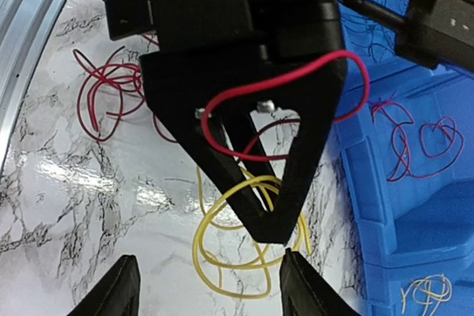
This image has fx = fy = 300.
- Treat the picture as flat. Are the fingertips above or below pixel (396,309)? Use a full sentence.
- The fingertips appear above pixel (396,309) in the picture.
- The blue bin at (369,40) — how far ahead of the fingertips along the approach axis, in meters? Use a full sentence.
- The along-axis distance from the fingertips to the blue bin at (369,40) works out to 0.254 m.
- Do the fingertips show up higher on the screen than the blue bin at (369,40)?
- No.
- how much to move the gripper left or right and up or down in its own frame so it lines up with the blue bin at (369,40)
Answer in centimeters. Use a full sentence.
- Aligning the claw with the blue bin at (369,40) in the tool frame takes 18.8 cm right and 3.3 cm up.
